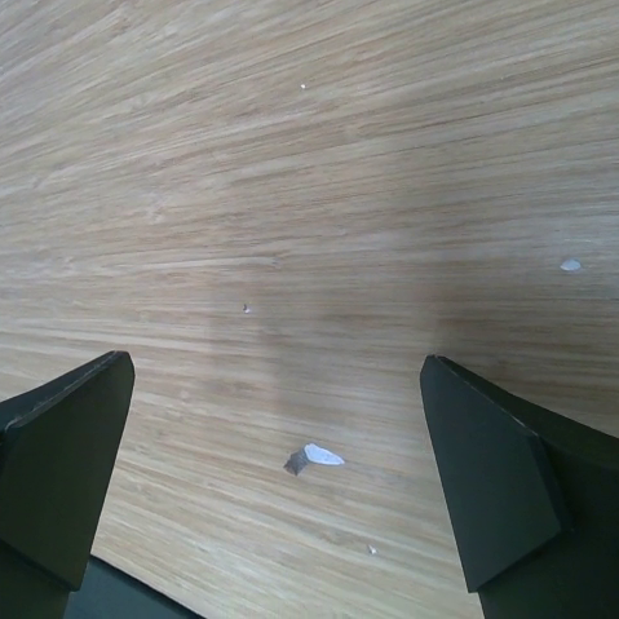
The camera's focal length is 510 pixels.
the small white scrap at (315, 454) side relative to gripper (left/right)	Right
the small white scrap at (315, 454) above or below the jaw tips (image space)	Below
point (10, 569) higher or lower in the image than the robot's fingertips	Lower
